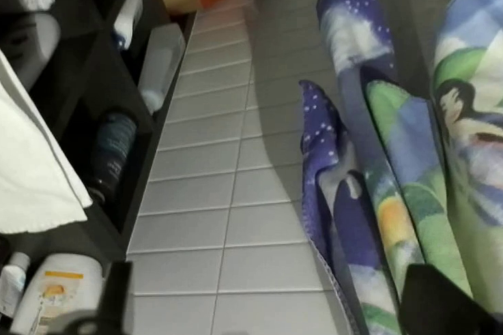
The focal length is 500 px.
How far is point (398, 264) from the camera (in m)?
0.475
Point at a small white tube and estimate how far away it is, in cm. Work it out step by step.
Location: (9, 288)
Edge pixels: (2, 313), (20, 253)
Apparent size = √((20 − 2)² + (313 − 253)²) = 63 px
True size ≈ 8.8 cm
Depth = focal length × true size / apparent size = 500 × 8.8 / 63 = 69.8 cm
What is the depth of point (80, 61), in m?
0.704
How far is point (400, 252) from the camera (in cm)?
47.6
